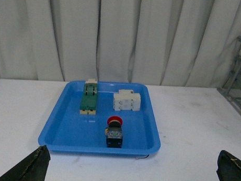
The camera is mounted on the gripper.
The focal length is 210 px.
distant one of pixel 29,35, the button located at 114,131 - pixel 29,35
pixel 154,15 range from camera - 61.8 cm
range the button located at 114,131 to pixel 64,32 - 35.7 cm
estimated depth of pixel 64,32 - 64.1 cm
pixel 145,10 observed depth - 61.3 cm
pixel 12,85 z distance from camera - 70.5 cm
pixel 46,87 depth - 70.5 cm
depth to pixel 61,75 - 72.5 cm
